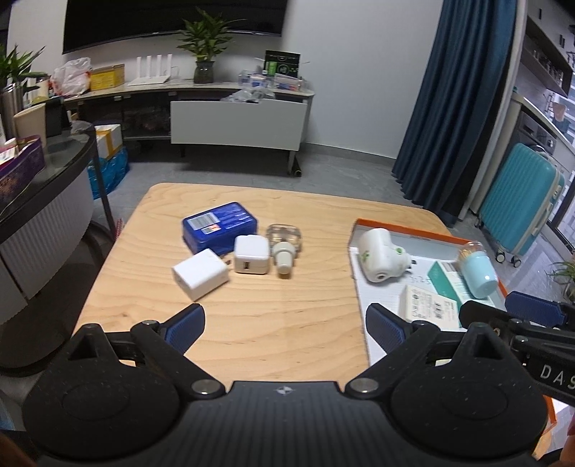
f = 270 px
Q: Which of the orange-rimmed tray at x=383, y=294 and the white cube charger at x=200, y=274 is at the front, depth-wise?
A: The white cube charger
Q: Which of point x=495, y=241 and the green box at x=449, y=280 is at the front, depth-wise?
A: The green box at x=449, y=280
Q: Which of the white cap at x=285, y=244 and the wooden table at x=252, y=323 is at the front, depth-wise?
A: The wooden table
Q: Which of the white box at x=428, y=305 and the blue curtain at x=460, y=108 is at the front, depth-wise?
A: The white box
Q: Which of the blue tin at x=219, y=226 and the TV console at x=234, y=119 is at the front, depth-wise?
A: The blue tin
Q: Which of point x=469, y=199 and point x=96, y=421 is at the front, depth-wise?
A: Point x=96, y=421
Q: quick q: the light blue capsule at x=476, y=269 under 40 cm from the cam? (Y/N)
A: Y
